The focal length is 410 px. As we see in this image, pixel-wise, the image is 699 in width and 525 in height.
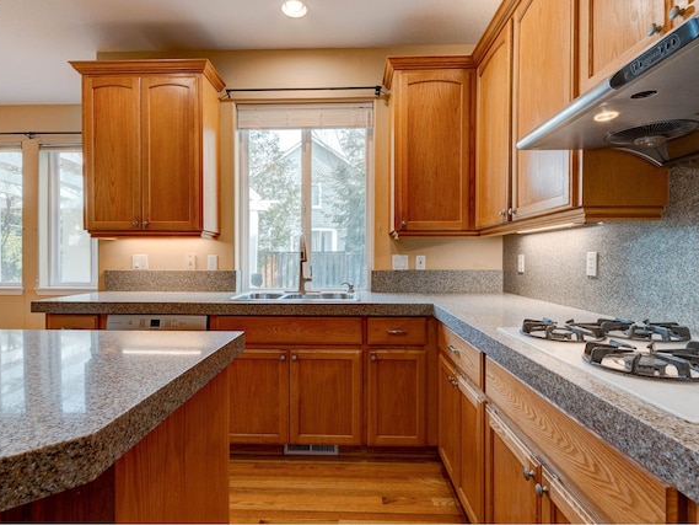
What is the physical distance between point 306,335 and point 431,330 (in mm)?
671

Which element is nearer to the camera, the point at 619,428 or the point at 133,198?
the point at 619,428

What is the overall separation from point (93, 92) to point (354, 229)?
1.85 metres

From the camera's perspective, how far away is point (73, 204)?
3.81m

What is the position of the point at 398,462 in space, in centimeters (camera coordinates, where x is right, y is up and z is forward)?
(27, -109, 227)

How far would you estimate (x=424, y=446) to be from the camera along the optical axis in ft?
7.44

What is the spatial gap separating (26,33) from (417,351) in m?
3.13

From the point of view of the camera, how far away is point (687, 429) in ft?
2.02

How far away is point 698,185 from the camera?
1301mm

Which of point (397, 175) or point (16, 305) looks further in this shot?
point (16, 305)

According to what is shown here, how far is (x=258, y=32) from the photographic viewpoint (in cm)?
259

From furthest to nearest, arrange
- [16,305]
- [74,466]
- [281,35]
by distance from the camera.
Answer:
[16,305]
[281,35]
[74,466]

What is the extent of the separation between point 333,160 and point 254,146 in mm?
573

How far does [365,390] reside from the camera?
2233 millimetres

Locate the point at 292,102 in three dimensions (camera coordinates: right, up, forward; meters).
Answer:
(-0.39, 1.10, 2.82)

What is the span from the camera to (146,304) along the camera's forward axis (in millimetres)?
2199

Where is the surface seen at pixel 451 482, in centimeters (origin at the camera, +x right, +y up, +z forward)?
(49, -107, 203)

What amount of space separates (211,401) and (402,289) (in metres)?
1.89

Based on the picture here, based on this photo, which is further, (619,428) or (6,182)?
(6,182)

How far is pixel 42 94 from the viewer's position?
3.48 m

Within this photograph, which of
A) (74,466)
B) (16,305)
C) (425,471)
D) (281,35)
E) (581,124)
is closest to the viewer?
(74,466)

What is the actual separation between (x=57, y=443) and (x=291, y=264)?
249cm

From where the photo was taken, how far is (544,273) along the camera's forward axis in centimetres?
222
